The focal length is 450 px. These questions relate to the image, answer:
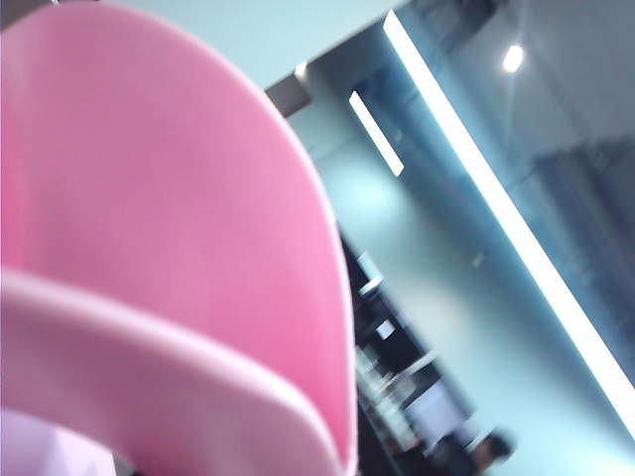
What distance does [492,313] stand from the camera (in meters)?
4.699

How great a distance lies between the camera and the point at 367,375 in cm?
398.6

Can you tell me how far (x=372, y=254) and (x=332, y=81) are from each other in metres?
2.330

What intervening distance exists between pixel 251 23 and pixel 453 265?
3580 mm

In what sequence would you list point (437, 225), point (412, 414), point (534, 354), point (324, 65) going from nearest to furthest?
point (412, 414) < point (534, 354) < point (437, 225) < point (324, 65)

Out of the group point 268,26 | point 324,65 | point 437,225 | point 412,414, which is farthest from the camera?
point 324,65

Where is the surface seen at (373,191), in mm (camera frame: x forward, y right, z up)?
(5357, 599, 532)

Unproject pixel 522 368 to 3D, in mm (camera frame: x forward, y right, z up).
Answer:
(4485, 1970, -1305)

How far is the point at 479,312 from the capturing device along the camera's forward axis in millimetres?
4727

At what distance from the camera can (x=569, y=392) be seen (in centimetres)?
433.6

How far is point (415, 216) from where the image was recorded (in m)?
5.166

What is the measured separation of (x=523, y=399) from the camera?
14.431ft

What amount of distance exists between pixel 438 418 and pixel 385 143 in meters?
3.100

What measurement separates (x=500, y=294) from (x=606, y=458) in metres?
1.717

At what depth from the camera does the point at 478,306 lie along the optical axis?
186.88 inches

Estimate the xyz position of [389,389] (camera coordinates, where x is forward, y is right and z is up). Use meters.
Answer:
(4.052, 0.594, -1.369)

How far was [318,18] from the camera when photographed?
85.04 inches

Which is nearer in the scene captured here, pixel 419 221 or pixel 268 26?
pixel 268 26

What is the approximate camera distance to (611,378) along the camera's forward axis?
3.390 m

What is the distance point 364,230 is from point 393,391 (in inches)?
74.17

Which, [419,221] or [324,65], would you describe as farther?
[324,65]

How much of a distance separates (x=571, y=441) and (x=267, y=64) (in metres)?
4.247

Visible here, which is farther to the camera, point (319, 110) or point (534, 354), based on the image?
point (319, 110)
